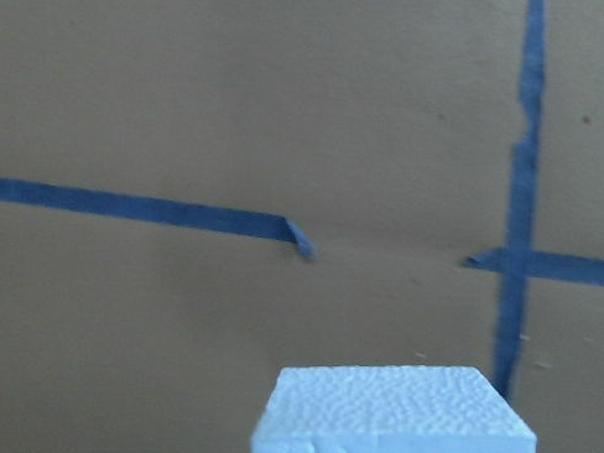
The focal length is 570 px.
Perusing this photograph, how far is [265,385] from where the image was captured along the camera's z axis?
0.23m

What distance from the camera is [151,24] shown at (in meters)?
0.25

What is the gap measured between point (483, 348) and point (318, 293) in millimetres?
66

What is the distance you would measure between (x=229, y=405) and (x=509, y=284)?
0.12 meters

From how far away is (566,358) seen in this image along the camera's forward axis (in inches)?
8.25

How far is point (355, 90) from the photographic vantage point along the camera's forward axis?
23.0 centimetres

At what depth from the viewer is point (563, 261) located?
21.2cm

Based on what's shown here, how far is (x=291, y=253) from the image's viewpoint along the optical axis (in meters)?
0.23

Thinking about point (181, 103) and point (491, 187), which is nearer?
point (491, 187)

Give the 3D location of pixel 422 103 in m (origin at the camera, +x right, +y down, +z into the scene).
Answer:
(0.048, -0.049, 0.225)

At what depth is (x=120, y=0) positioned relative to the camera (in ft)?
0.82

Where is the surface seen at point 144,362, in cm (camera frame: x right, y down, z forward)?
(-6.3, 5.4, 23.6)

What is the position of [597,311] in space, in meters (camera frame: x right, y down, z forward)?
(0.110, 0.032, 0.209)

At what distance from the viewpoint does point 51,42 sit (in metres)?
0.25

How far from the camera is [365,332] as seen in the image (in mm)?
222

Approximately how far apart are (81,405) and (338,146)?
0.15m

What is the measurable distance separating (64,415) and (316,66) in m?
0.17

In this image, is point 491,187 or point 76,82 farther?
point 76,82

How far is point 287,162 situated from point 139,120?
66mm

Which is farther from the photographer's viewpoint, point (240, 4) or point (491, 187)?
point (240, 4)

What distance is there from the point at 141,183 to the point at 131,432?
100 mm
